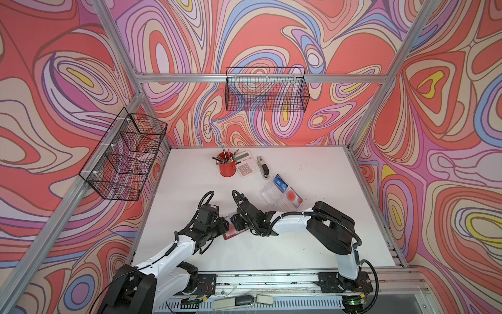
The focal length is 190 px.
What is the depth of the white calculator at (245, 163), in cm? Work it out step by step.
Real span ≈ 16.4 cm
Endpoints: (239, 151), (251, 175)
Span in pixels = √((251 - 239)² + (175 - 151)²) = 27 px
Depth = focal length × real span / span in pixels = 190 × 16.4 / 27 = 115.4 cm
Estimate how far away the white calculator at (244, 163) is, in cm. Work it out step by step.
Real span ≈ 12.8 cm
Endpoints: (235, 168), (254, 158)
Span in pixels = √((254 - 235)² + (168 - 158)²) = 21 px
Depth = focal length × real span / span in pixels = 190 × 12.8 / 21 = 115.8 cm
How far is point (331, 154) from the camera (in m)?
1.227
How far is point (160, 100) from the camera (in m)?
1.021
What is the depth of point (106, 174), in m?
0.704
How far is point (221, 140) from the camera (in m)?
1.245
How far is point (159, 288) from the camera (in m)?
0.507
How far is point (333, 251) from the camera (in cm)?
52.6
